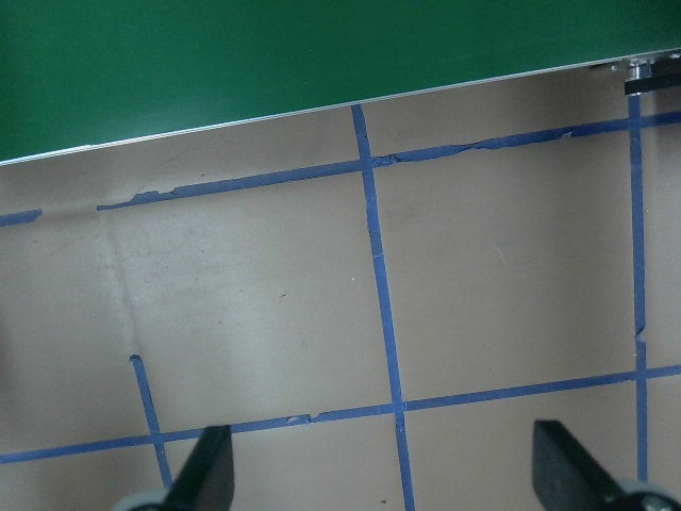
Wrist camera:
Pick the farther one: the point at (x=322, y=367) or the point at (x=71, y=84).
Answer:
Probably the point at (x=322, y=367).
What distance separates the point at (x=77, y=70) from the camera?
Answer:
Maybe 35.6 cm.
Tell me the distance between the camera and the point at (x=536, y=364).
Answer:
Roughly 47.8 cm from the viewpoint.
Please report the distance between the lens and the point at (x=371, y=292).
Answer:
I'd say 46.2 cm.
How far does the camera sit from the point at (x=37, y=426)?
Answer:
Estimated at 49.1 cm.
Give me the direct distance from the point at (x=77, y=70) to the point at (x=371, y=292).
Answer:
I get 29.6 cm.
